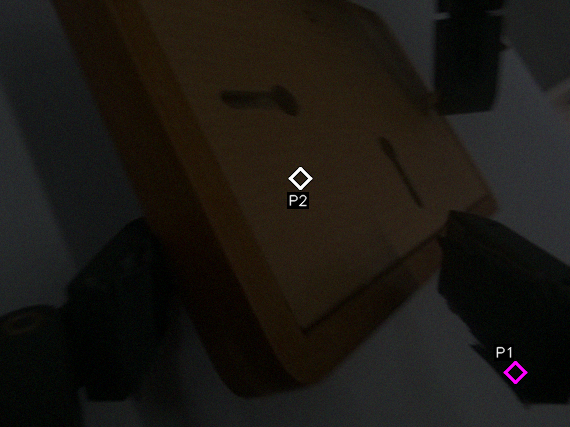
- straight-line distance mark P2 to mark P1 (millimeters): 57
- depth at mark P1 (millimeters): 73
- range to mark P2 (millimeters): 88
